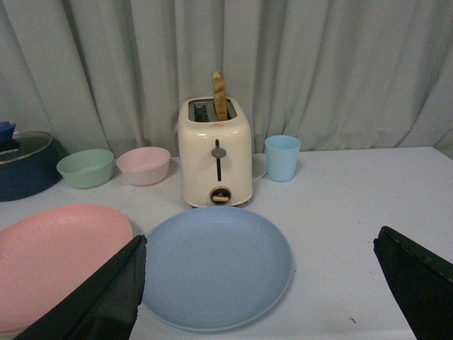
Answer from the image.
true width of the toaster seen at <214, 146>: 0.124 metres
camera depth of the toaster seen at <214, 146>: 0.457 metres
